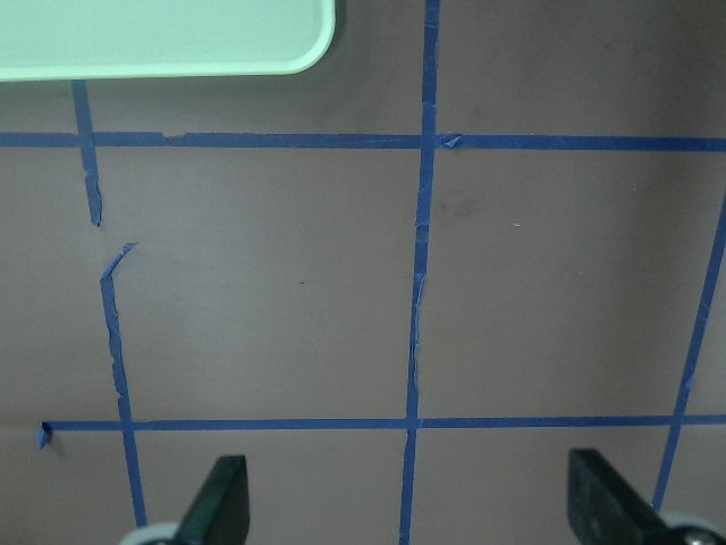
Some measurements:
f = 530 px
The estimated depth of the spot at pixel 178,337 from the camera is 426 mm.
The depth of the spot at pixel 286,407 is 451 mm.
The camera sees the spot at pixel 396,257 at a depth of 410 mm.
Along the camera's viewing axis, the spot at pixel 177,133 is 374 mm out.
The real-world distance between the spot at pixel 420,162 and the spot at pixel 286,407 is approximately 232 mm.
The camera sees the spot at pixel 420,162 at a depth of 387 mm.
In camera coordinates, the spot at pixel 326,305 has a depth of 422 mm.
